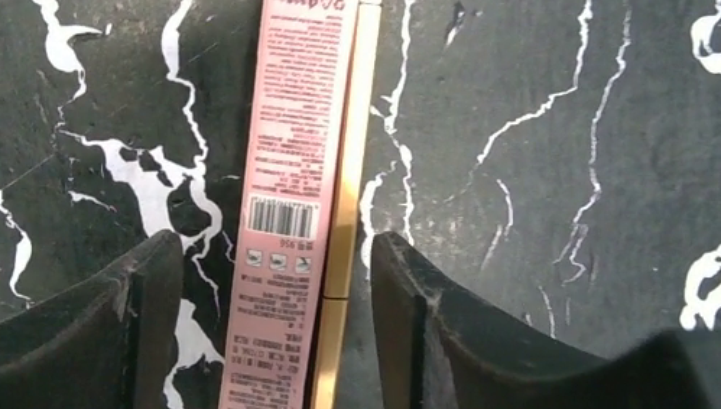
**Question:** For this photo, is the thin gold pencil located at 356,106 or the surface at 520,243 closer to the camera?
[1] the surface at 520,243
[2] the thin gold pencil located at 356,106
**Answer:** [2]

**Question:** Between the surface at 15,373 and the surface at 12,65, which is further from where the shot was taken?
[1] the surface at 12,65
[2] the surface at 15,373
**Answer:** [1]

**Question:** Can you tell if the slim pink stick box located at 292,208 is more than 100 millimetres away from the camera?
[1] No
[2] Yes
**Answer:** [2]

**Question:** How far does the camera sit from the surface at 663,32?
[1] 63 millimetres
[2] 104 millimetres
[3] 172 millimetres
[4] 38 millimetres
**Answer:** [3]

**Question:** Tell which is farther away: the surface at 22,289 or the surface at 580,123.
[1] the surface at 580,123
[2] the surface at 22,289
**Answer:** [1]

